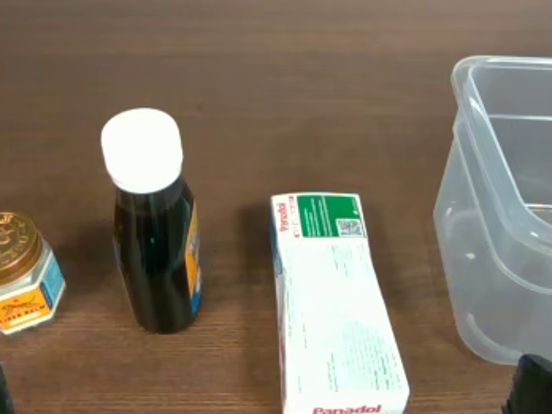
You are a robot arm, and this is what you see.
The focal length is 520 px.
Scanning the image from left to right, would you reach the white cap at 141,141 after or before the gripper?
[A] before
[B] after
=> A
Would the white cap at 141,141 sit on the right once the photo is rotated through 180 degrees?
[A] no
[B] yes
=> B
